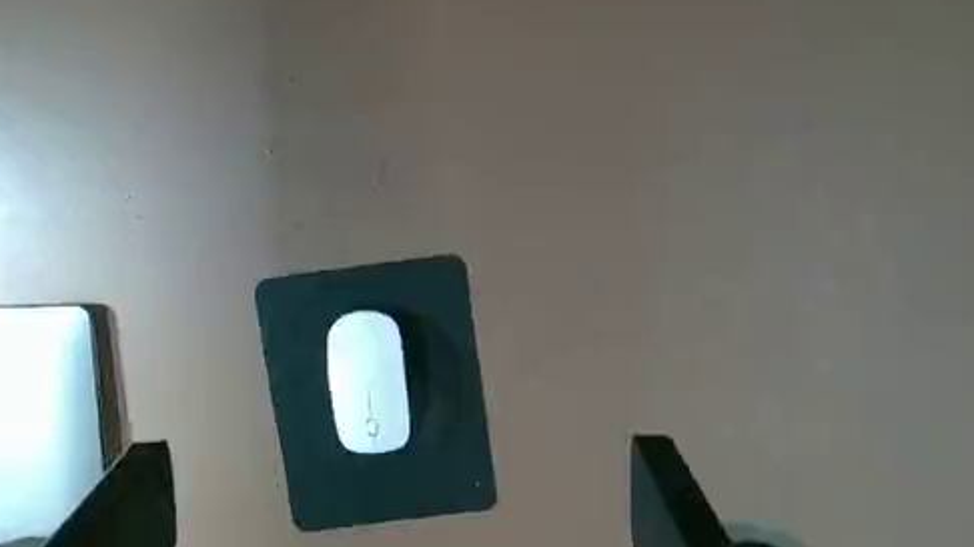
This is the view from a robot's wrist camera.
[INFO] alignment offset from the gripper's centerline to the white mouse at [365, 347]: left: 5.8 cm and down: 12.8 cm
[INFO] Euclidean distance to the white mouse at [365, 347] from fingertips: 43.9 cm
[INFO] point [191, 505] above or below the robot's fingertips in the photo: below
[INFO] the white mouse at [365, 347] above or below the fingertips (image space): above
